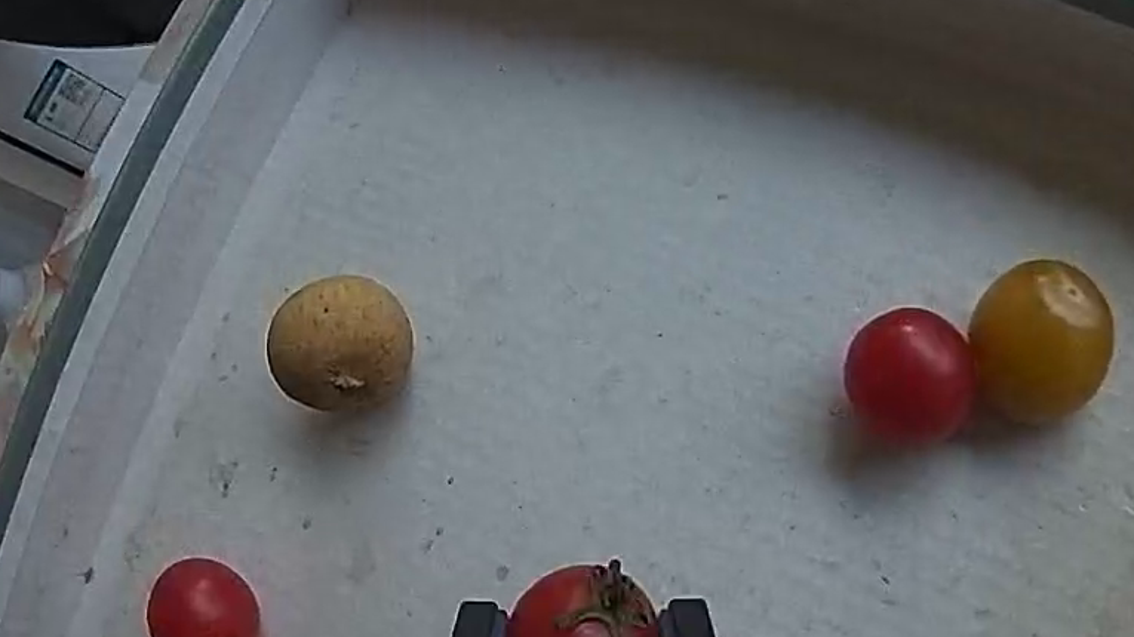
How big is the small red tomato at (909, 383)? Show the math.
Actual span ~ 2.0 cm
Edge pixels: (909, 307), (909, 446)
Span in pixels = 446 - 307 = 139 px
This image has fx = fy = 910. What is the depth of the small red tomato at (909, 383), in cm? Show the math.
Depth = focal length * actual span / span in pixels = 910 * 2.0 / 139 = 13.1 cm
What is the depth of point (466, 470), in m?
0.16
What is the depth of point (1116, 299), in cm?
12.9
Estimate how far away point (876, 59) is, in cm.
14.6
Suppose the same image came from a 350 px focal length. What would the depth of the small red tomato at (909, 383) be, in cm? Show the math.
Depth = focal length * actual span / span in pixels = 350 * 2.0 / 139 = 5.0 cm
